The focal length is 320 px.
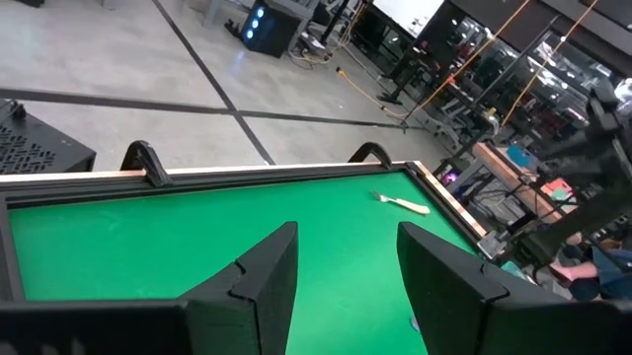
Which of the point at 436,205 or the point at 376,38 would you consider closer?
the point at 436,205

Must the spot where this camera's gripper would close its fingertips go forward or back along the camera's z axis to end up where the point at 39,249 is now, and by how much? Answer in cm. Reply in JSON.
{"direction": "forward", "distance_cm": 18.5}

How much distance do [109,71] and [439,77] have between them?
138.70 inches

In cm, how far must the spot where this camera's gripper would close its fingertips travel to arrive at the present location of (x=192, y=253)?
32.0

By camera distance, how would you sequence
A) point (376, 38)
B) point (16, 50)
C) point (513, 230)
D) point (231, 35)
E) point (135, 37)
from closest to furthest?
point (16, 50) < point (135, 37) < point (513, 230) < point (231, 35) < point (376, 38)

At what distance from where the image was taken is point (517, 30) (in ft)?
12.65

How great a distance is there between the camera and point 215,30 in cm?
312.4

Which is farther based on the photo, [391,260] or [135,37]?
[135,37]

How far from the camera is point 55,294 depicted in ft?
0.91

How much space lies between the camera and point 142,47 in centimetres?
219.4

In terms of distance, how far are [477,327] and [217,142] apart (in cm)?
198.9

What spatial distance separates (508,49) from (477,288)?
4.61m

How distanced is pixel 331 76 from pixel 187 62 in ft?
6.76

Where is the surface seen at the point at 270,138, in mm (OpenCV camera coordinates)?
(-349, -298, 2267)

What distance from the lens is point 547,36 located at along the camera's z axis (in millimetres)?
3724

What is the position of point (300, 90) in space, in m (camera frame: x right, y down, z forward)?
(-0.187, -0.904, 3.195)

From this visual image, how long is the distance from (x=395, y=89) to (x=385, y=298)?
484.8 centimetres

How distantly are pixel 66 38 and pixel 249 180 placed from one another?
2.06 m

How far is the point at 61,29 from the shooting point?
1.87 meters

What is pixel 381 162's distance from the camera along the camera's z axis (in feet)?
2.78

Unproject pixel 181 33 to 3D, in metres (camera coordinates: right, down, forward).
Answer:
(-1.164, -1.245, 2.673)

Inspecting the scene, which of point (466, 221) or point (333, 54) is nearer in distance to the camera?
point (466, 221)

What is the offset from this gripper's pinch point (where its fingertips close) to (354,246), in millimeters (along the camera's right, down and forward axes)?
(50, 95, 448)

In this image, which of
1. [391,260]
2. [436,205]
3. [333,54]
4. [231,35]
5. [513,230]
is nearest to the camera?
[391,260]

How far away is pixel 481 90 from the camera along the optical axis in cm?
396.6

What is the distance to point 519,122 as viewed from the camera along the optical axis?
12.899 ft

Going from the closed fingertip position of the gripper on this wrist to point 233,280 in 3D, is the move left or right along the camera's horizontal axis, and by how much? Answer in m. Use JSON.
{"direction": "left", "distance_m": 0.028}
